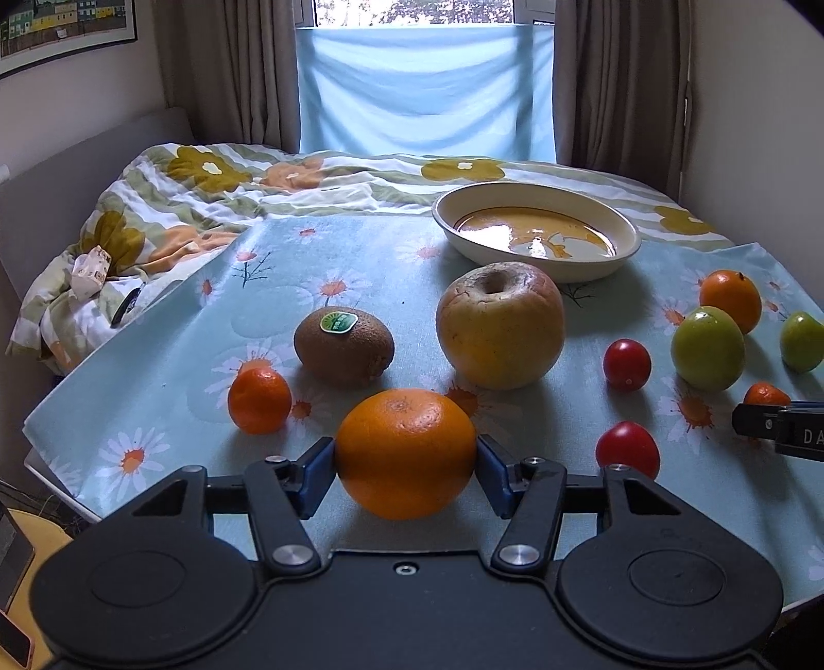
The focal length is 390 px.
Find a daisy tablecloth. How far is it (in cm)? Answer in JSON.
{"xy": [170, 355], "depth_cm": 25.5}
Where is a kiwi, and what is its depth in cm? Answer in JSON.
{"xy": [344, 346], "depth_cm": 20.6}
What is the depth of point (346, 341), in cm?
20.7
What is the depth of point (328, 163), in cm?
118.9
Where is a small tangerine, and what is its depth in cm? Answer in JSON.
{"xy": [259, 400], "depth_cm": 18.8}
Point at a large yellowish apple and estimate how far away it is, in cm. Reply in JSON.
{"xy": [499, 324], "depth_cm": 18.1}
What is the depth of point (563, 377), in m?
0.22
